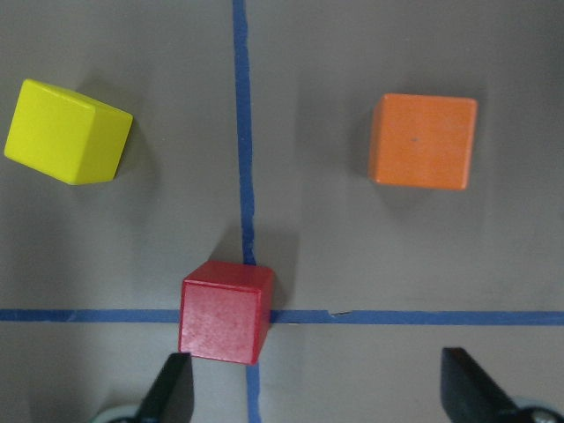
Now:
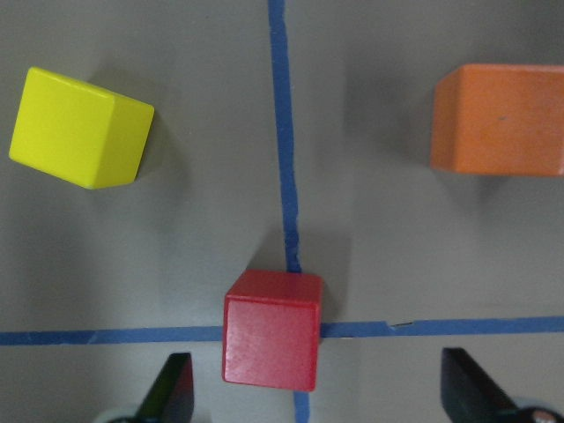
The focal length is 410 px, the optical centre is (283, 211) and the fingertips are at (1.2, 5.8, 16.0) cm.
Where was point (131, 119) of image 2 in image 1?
[111, 126]
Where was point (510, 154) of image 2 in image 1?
[421, 170]
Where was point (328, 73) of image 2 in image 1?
[282, 93]
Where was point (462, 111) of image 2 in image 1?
[382, 132]
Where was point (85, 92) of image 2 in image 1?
[70, 102]
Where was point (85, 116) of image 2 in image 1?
[70, 123]
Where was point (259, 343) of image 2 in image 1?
[210, 321]
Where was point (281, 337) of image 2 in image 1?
[229, 317]
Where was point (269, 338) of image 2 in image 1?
[219, 318]
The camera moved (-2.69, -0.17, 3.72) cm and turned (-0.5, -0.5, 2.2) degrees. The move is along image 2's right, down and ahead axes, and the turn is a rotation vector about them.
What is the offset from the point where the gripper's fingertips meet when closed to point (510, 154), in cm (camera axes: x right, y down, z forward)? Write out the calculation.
In image 1: (421, 170)
Lens distortion: small
Corrected for the turn = (421, 170) rotated by (0.5, 0.5, -2.2) degrees = (423, 161)
Parallax in x = 423 - 510 = -87 px
Pixels from centre = 423 - 283 = 140 px
Depth = (focal length × move right - pixels from centre × move ahead) / parallax = (410 × (-2.69) - 140 × 3.72) / (-87) = (-1102.9 - 520.8) / (-87) = -1623.7 / (-87) = 18.7 cm
Right of the camera = (x - centre x) × depth / focal length = (510 - 283) × 18.7 / 410 = 10.4 cm
Down from the camera = (y - centre y) × depth / focal length = (154 - 211) × 18.7 / 410 = -2.6 cm
Offset = (right, down, depth) - fingertips = (10.4, -2.6, 18.7) - (1.2, 5.8, 16.0) = (9.2, -8.4, 2.7) cm
Between the fingers? no
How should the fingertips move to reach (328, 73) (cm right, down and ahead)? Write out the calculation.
In image 1: (282, 93)
Lens distortion: small
Corrected for the turn = (282, 93) rotated by (0.5, 0.5, -2.2) degrees = (281, 89)
Parallax in x = 281 - 328 = -47 px
Pixels from centre = 281 - 283 = -2 px
Depth = (focal length × move right - pixels from centre × move ahead) / parallax = (410 × (-2.69) - (-2) × 3.72) / (-47) = (-1102.9 - (-7.44)) / (-47) = -1095.46 / (-47) = 23.3 cm
Right of the camera = (x - centre x) × depth / focal length = (328 - 283) × 23.3 / 410 = 2.6 cm
Down from the camera = (y - centre y) × depth / focal length = (73 - 211) × 23.3 / 410 = -7.8 cm
Offset = (right, down, depth) - fingertips = (2.6, -7.8, 23.3) - (1.2, 5.8, 16.0) = (1.4, -13.6, 7.3) cm
Between the fingers? no
